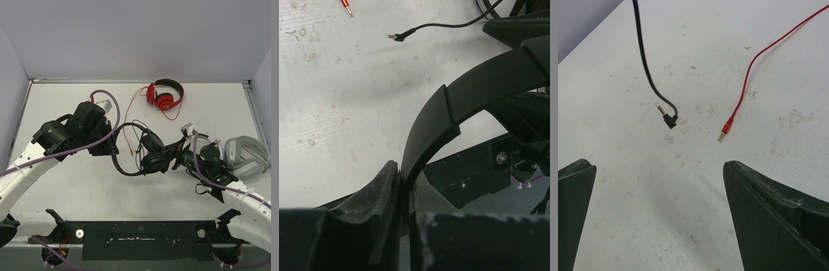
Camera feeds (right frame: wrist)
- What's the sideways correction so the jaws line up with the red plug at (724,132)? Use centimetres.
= 9 right
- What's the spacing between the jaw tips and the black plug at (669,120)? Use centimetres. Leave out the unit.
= 24
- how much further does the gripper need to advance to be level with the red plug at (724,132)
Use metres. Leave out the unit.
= 0.13
